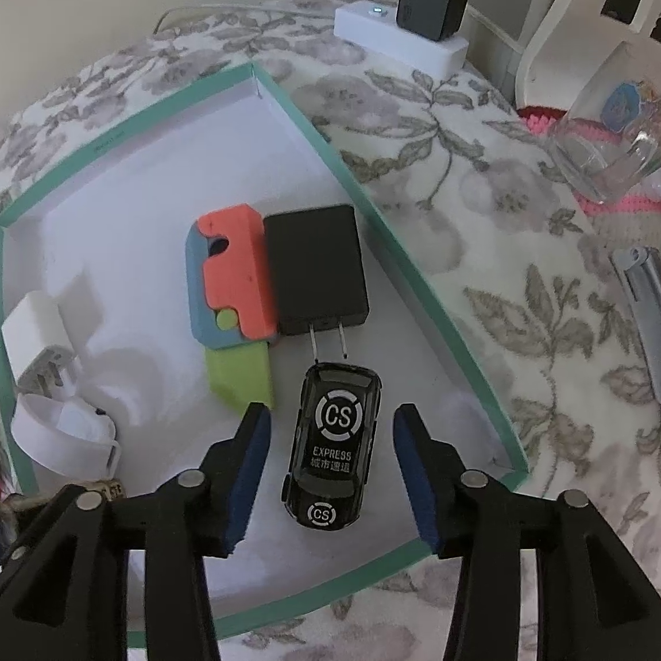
Prompt: For the black toy car, is its width over 5 cm? Yes or no?
Response: No

Prompt: Looking at this photo, is the black toy car or the tray farther from where the picture was taken?
Response: The tray

